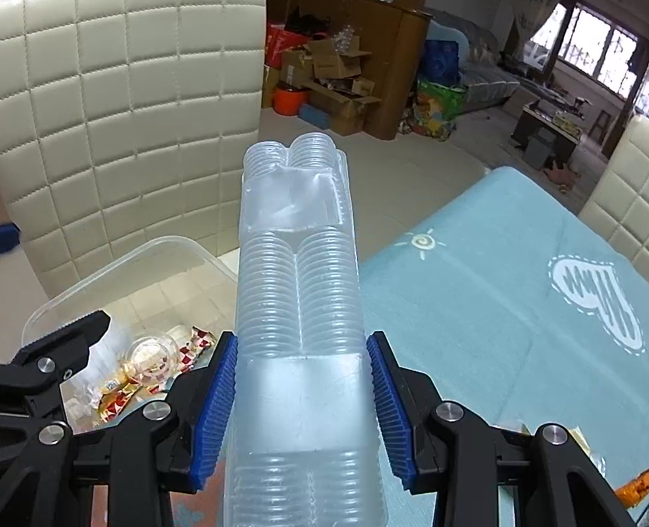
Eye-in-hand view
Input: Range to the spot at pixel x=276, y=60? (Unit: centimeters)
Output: About 203.5 cm
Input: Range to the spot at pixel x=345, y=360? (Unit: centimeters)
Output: About 11.5 cm
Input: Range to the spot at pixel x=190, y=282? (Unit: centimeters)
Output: About 50.5 cm
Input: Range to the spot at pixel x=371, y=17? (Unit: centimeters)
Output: About 179.9 cm
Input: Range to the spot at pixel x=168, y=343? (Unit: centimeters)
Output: About 49.6 cm
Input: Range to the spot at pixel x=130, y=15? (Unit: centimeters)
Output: About 30.4 cm
